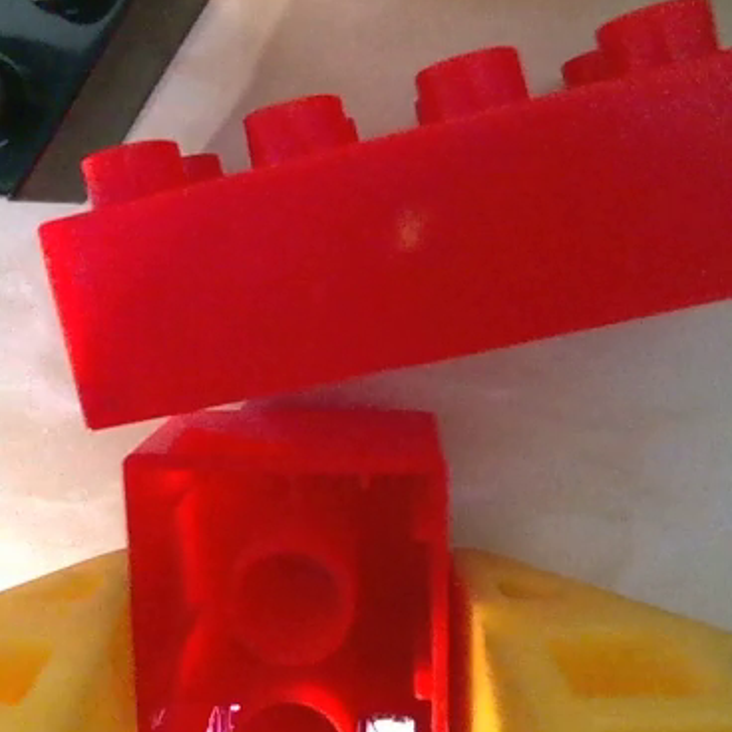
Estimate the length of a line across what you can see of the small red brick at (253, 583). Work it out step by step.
Physical size: about 3.2 cm
Edges: (130, 583), (450, 583)
Size in pixels = 450 - 130 = 320 px
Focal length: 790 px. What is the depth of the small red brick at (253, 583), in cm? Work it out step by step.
Depth = focal length * physical size / size in pixels = 790 * 3.2 / 320 = 7.9 cm
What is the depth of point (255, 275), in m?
0.07
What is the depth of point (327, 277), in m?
0.07
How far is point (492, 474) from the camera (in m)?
0.10
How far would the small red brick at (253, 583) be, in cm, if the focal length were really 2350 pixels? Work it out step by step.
Depth = focal length * physical size / size in pixels = 2350 * 3.2 / 320 = 23.5 cm
